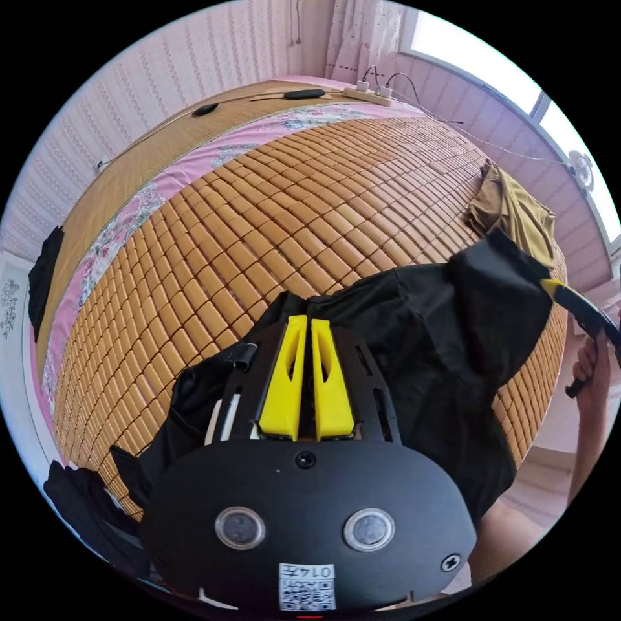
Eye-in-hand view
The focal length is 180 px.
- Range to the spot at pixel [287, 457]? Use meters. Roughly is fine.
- Approximately 0.05 meters.
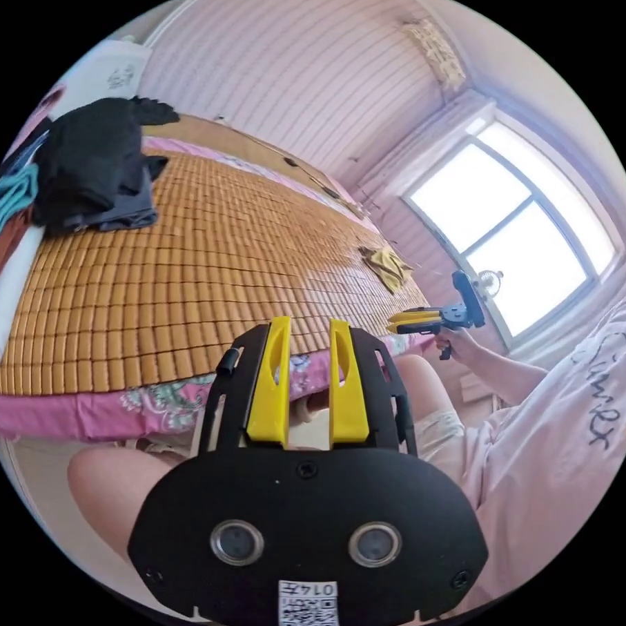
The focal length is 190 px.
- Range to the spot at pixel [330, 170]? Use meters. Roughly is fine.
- Approximately 1.83 meters.
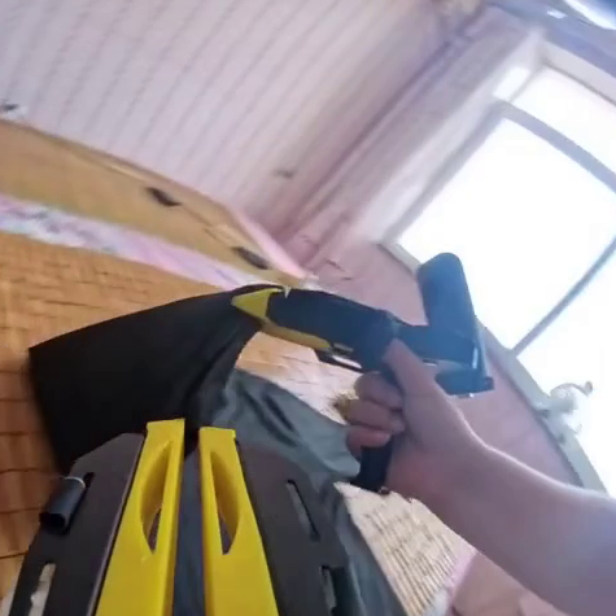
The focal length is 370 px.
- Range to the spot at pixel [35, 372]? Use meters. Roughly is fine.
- Approximately 0.31 meters.
